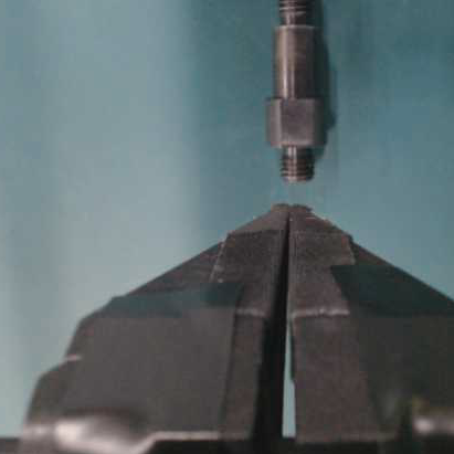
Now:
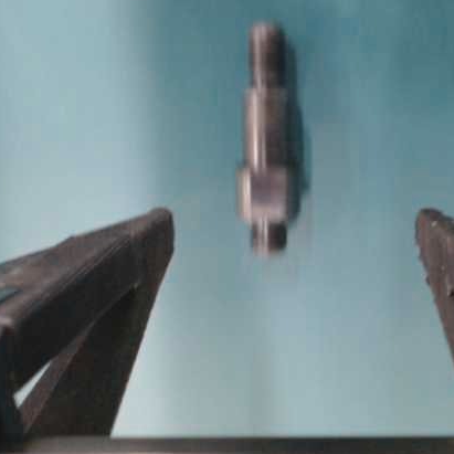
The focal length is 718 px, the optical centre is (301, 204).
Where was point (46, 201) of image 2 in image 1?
[91, 132]
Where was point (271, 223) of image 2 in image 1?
[299, 150]
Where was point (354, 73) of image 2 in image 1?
[377, 10]
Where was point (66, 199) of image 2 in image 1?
[110, 130]
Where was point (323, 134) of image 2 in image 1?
[347, 68]
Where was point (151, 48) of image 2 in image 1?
out of view
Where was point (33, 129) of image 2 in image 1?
[80, 64]
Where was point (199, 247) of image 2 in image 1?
[232, 177]
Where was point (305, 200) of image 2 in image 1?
[331, 132]
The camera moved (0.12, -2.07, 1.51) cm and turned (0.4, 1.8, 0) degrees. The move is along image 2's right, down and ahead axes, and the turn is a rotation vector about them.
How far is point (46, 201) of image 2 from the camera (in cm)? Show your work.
Same point in image 1: (91, 132)
Lens distortion: small
Corrected for the turn = (91, 132) rotated by (-0.4, -1.8, 0) degrees = (66, 136)
Disparity in y = 136 - 201 = -65 px
Pixels from centre = 136 - 204 = -68 px
Depth = (focal length × move down - pixels from centre × move ahead) / disparity = (718 × (-2.07) - (-68) × 1.51) / (-65) = (-1486.26 - (-102.68)) / (-65) = -1383.58 / (-65) = 21.3 cm
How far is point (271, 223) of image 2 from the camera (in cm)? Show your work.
Same point in image 1: (299, 150)
Lens distortion: small
Corrected for the turn = (299, 150) rotated by (-0.4, -1.8, 0) degrees = (276, 155)
Disparity in y = 155 - 223 = -68 px
Pixels from centre = 155 - 204 = -49 px
Depth = (focal length × move down - pixels from centre × move ahead) / disparity = (718 × (-2.07) - (-49) × 1.51) / (-68) = (-1486.26 - (-73.99)) / (-68) = -1412.27 / (-68) = 20.8 cm
